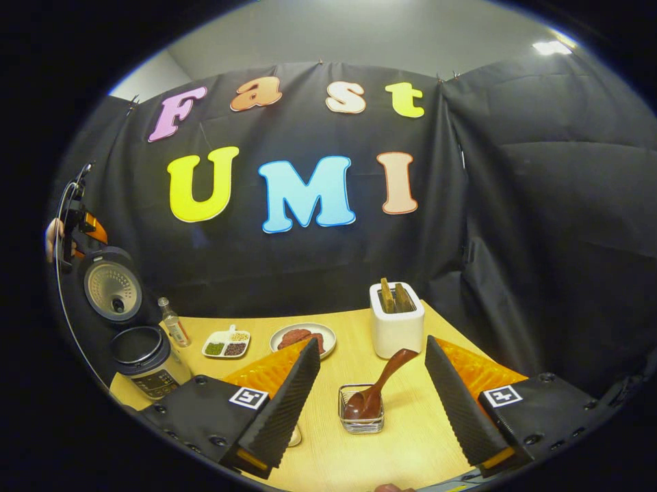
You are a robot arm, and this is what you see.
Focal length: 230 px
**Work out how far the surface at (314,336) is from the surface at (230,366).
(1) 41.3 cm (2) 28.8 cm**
2

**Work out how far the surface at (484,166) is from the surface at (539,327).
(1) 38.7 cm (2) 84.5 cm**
2

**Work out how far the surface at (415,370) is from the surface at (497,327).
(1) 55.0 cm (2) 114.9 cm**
1

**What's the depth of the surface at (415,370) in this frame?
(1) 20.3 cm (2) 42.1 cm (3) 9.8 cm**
2

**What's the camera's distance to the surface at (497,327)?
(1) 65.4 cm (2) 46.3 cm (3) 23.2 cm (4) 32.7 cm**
1

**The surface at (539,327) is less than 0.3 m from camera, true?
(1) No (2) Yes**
1

